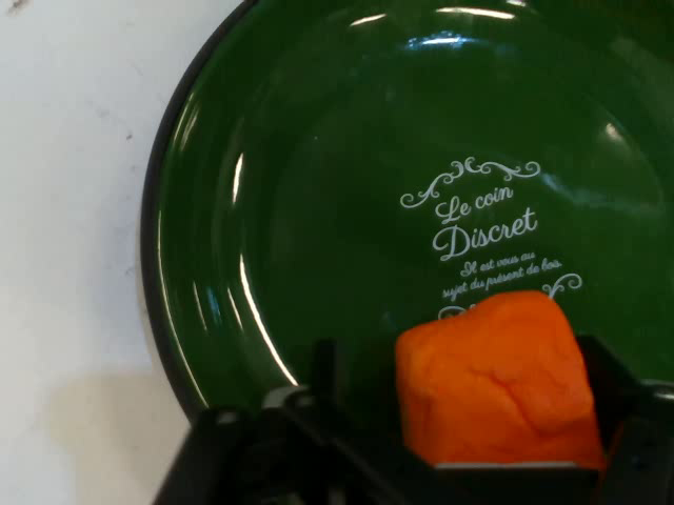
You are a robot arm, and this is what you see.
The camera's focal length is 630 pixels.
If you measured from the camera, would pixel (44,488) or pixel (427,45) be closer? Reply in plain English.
Measured from the camera, the closer of pixel (44,488) and pixel (427,45) is pixel (44,488).
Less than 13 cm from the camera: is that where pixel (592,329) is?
Nope
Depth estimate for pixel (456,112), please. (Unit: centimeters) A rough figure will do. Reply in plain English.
Pixel (456,112) sits 24 cm from the camera.
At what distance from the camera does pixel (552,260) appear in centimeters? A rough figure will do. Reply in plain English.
Pixel (552,260) is at a depth of 23 cm.
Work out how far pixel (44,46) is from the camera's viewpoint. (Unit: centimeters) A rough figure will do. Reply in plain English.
Seen from the camera, pixel (44,46) lies at a depth of 25 cm.
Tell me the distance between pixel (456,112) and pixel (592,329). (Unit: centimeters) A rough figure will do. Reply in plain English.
A string stretched from pixel (456,112) to pixel (592,329) would measure 9 cm.
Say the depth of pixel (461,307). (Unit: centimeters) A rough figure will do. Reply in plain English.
Relative to the camera, pixel (461,307) sits at a depth of 22 cm.
